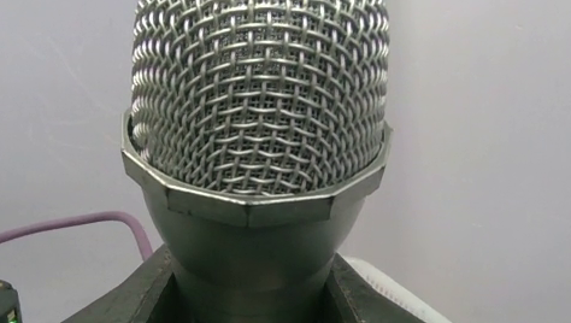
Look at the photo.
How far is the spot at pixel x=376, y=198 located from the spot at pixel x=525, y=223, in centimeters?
26.1
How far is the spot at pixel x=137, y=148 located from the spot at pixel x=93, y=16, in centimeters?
62.0
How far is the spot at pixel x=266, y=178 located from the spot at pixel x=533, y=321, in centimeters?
69.1
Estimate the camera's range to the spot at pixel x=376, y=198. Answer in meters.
0.879
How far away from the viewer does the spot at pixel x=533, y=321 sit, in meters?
0.664
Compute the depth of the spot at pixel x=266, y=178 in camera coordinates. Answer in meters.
0.084
